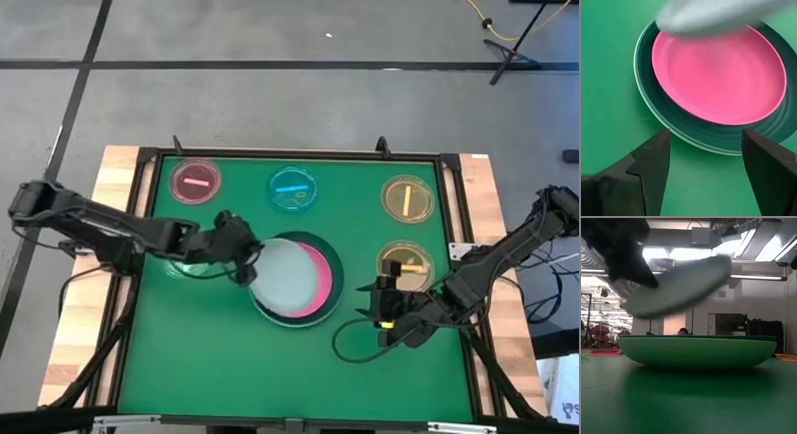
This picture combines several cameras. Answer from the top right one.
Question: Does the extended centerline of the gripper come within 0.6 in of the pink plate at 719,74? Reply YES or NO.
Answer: NO

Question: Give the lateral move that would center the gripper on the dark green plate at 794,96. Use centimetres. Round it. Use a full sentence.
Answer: The side offset from the fingertips to the dark green plate at 794,96 works out to 14 cm right.

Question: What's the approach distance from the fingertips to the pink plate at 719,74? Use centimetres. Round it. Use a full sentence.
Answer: To be level with the pink plate at 719,74, the gripper must still advance 20 cm.

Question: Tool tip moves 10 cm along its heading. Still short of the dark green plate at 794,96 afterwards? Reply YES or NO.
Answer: YES

